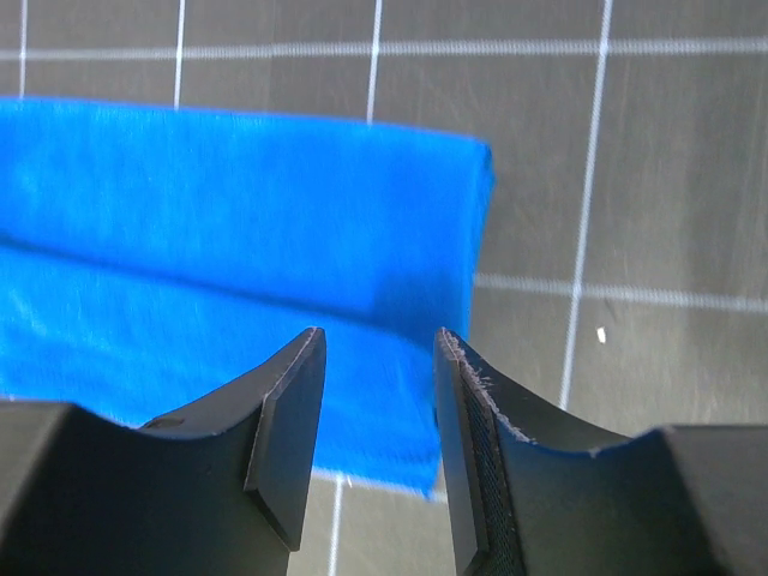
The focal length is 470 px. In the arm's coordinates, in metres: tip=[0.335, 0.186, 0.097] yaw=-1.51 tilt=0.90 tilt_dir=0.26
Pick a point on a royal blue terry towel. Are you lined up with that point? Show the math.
Royal blue terry towel: pixel (174, 243)
Where the gripper would land if it went straight down: (413, 327)
Error right in the picture: about -0.122 m
Error up in the picture: about 0.039 m
Picture right, in the arm's axes = (cos(yaw), sin(yaw)) = (cos(-1.51), sin(-1.51)) = (0.061, -0.998)
Picture up, in the arm's axes = (-sin(yaw), cos(yaw)) = (0.998, 0.061)
Move = error right * picture right + error up * picture up = -0.122 * (0.061, -0.998) + 0.039 * (0.998, 0.061) = (0.031, 0.124) m
New position = tip + move = (0.335, 0.186) + (0.031, 0.124) = (0.366, 0.310) m
Length of the move = sqrt(0.031^2 + 0.124^2) = 0.128 m
Lined up (within 0.02 m)? 0.128 >= 0.02, so no
